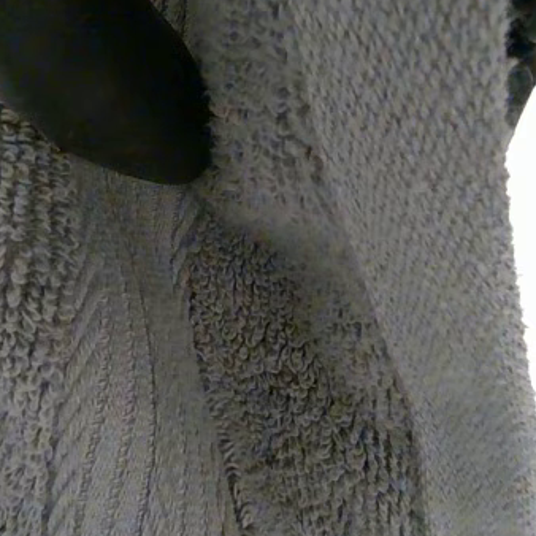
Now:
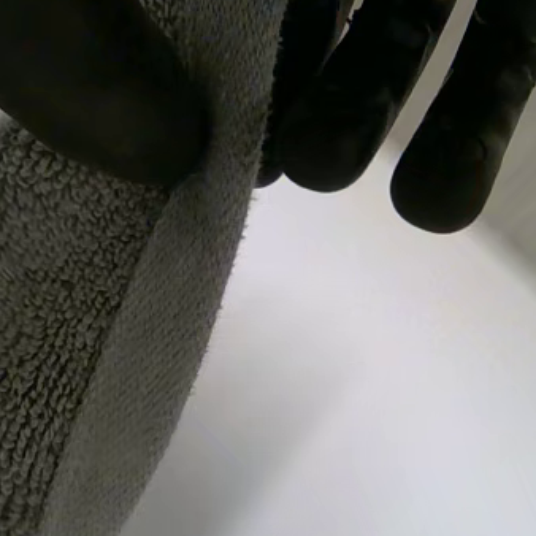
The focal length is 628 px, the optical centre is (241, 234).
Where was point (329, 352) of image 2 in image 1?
out of view
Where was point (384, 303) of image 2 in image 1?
out of view
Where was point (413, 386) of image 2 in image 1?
out of view
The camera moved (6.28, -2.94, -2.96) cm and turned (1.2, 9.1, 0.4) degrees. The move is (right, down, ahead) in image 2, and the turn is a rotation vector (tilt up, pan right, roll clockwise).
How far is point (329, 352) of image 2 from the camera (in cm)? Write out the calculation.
Match in image 1: out of view, so can't triangulate
Depth by eye ≈ 44.1 cm
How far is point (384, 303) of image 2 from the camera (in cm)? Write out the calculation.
Match in image 1: out of view, so can't triangulate
Depth by eye ≈ 49.9 cm
